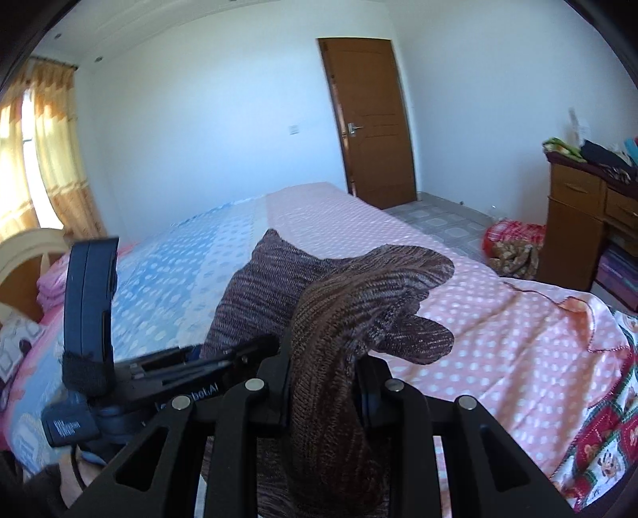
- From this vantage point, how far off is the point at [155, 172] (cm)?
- about 191.3 cm
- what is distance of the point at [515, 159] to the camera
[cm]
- about 126.2 cm
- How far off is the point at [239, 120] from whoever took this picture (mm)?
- about 1941 mm
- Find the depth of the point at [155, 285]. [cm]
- about 66.8 cm
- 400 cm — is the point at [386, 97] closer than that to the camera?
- yes
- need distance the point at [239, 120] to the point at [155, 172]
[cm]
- about 100.3 cm
